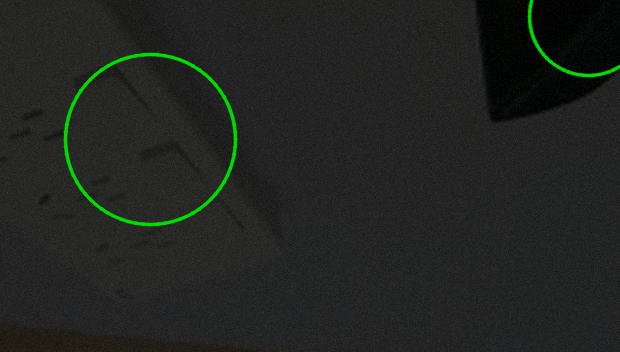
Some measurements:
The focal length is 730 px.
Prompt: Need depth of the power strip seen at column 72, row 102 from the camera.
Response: 22.0 cm, roughly.

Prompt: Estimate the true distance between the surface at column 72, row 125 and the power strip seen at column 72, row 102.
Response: Roughly 1.1 cm in a straight line.

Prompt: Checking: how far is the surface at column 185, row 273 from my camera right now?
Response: About 33.1 cm from the camera.

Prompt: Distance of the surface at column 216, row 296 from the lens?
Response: The depth is 41.5 cm.

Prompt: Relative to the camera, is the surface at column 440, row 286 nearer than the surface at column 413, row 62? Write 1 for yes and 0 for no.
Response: 0

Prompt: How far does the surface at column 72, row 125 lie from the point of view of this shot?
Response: Depth: 22.9 cm.

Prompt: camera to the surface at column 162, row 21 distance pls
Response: The camera is 23.5 cm from the surface at column 162, row 21.

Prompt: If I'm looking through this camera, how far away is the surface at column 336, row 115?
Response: I'd say 29.9 cm.

